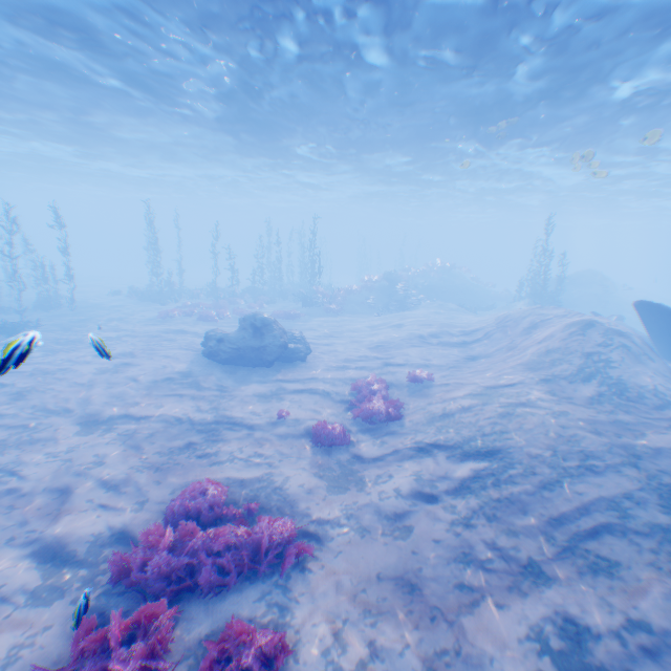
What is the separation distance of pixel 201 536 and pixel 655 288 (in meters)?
109

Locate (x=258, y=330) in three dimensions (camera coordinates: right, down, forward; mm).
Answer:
(-3750, -230, 16328)

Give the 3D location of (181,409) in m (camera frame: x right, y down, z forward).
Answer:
(-5.19, 2.50, 11.33)

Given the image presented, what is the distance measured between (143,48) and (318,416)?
15728mm

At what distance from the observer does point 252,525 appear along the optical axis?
22.3 ft

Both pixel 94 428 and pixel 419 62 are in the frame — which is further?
pixel 419 62

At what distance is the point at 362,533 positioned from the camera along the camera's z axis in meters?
6.64

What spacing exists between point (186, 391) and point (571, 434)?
478 inches

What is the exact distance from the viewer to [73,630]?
4.83m

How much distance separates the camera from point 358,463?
8.79m

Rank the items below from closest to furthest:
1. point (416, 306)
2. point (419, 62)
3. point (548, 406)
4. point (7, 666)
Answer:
point (7, 666) < point (548, 406) < point (419, 62) < point (416, 306)

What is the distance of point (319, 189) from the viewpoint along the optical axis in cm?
4269

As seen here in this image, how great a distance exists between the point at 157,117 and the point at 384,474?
78.8 ft

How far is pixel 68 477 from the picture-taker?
7.88m

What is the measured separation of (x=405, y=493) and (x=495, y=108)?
61.7 feet

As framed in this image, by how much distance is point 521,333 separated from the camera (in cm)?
1630

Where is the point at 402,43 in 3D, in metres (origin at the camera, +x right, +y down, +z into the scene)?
(2.38, -10.44, 12.00)

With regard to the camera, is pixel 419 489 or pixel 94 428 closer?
pixel 419 489

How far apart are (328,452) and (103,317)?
22.2 meters

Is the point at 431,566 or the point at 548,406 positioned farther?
the point at 548,406

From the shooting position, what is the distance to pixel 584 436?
7441mm

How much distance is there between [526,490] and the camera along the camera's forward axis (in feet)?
21.8

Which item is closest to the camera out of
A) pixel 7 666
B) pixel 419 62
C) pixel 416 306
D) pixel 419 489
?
pixel 7 666
